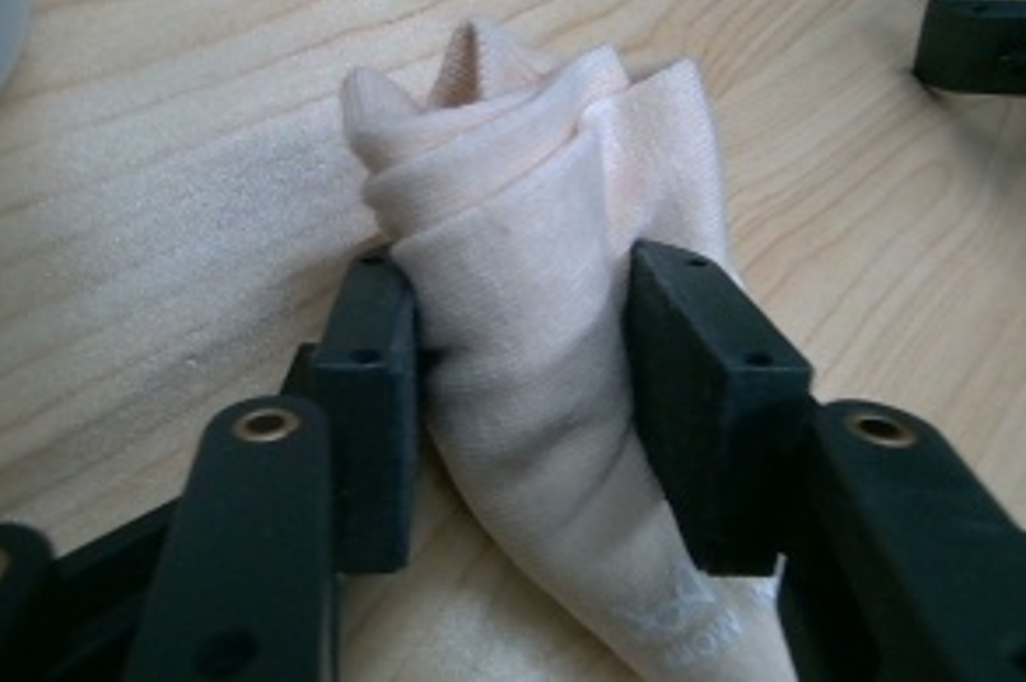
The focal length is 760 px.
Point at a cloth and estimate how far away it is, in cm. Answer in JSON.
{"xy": [551, 162], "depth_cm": 8.8}
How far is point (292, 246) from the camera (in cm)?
11.4
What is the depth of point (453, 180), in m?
0.085
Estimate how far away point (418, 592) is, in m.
0.100
